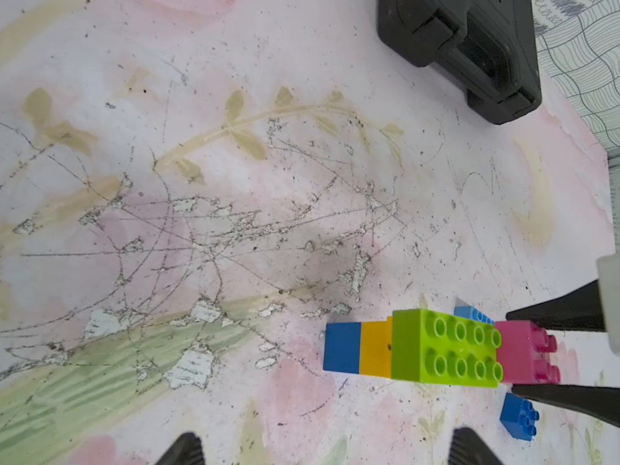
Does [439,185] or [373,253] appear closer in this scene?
[373,253]

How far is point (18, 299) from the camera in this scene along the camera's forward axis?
7.36 inches

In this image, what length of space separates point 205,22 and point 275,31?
0.199 feet

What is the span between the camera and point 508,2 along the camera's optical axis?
447 millimetres

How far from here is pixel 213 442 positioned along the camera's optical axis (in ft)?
0.739

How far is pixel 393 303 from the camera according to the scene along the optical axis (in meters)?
0.334

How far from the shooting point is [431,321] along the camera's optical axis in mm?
178

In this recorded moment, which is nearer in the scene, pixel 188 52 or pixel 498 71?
pixel 188 52

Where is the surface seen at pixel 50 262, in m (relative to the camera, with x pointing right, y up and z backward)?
(-0.128, -0.014, -0.197)

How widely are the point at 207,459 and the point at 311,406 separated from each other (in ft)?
0.247

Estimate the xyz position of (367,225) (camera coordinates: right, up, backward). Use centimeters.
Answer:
(5.0, 0.5, -33.2)

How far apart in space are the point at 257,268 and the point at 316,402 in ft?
0.323

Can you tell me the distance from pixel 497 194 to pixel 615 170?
59.9cm

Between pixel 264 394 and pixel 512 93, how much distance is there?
16.05 inches

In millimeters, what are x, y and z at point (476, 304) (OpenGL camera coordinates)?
(180, -73, -408)

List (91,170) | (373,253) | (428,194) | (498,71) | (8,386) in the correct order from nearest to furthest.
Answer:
(8,386), (91,170), (373,253), (428,194), (498,71)

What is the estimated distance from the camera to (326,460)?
0.267 meters

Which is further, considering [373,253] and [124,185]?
[373,253]

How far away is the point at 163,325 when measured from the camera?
221 millimetres

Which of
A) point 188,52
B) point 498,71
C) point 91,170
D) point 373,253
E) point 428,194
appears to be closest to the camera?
point 91,170

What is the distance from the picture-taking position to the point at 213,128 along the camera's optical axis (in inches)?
10.35

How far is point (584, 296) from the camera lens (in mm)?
184

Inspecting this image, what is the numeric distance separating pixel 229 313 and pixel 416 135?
265 millimetres
